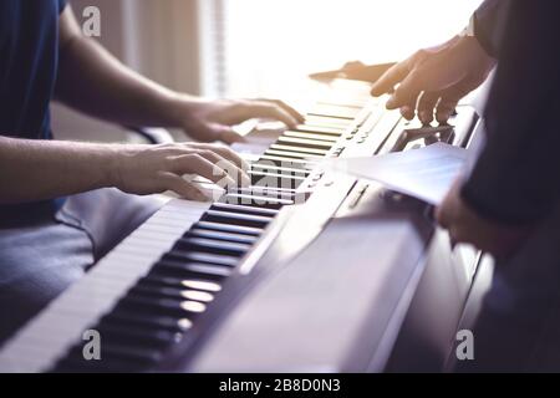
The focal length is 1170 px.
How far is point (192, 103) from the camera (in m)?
2.429
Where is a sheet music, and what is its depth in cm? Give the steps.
Pixel: (412, 169)
Endpoints: (327, 163), (464, 169)
Apparent size = √((464 - 327)² + (169 - 163)²) = 137 px
Real size ≈ 20.0 cm
Depth = focal length · real size / apparent size = 1170 · 20.0 / 137 = 170.8 cm
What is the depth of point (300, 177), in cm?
186.1
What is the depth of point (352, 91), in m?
2.332
